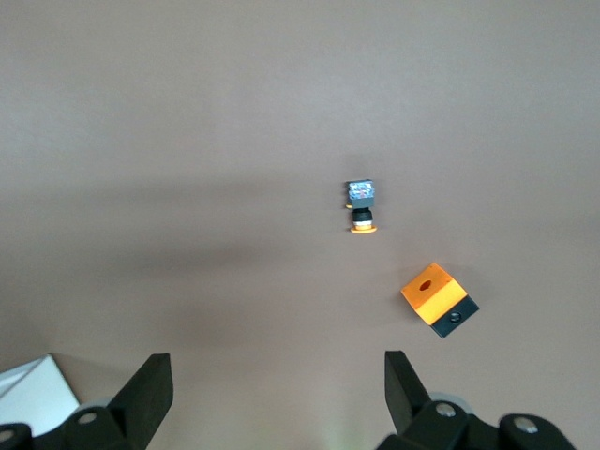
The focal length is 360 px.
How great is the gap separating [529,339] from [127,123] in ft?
2.384

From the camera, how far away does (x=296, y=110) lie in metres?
0.515

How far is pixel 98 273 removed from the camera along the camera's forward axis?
1.859ft

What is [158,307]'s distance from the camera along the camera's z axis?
582mm

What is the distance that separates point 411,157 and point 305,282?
250mm

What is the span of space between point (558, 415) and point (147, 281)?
755 mm

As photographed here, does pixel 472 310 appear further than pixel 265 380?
No

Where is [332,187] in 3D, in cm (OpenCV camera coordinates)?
(4.5, -5.8, 54.3)

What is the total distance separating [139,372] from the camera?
0.133m

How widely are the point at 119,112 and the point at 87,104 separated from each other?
4.5 cm

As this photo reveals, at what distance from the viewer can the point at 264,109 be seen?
514mm

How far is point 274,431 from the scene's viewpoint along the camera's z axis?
644 millimetres

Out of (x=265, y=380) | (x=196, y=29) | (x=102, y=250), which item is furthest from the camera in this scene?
(x=265, y=380)

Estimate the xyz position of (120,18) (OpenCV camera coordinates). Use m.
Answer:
(-0.244, -0.280, 0.482)

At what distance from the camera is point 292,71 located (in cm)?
50.3

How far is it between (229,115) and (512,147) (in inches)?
16.44

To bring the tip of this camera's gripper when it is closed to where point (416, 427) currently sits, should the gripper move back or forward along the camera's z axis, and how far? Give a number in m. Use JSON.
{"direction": "back", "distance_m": 0.064}

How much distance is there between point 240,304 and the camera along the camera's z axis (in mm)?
584

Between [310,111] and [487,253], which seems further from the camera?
[487,253]

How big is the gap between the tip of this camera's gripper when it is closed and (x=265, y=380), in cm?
50.1

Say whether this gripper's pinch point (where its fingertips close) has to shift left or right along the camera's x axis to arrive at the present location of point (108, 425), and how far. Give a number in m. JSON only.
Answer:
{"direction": "left", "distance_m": 0.043}

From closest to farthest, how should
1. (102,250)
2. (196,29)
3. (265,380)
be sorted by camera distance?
(196,29)
(102,250)
(265,380)

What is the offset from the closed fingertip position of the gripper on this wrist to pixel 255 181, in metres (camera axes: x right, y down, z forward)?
(-0.059, -0.126, 0.374)

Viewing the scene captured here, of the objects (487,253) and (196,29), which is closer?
(196,29)

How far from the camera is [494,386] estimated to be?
2.074ft

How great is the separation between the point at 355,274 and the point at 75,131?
1.527ft

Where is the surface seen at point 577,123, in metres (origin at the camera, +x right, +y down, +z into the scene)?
(0.403, -0.151, 0.527)
